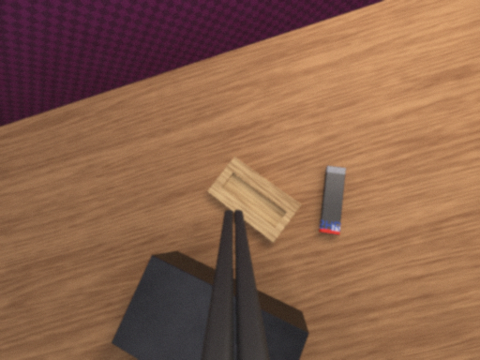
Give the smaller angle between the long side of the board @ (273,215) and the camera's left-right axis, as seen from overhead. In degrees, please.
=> 38
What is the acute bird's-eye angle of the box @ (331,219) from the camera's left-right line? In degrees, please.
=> 81
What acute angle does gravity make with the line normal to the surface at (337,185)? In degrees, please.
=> 0
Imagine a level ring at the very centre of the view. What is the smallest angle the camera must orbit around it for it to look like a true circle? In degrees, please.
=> 14
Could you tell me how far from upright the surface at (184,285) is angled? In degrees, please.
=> 90
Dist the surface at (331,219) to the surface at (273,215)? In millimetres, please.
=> 76
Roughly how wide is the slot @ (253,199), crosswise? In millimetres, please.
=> 26
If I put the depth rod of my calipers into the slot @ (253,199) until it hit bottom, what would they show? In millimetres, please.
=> 8
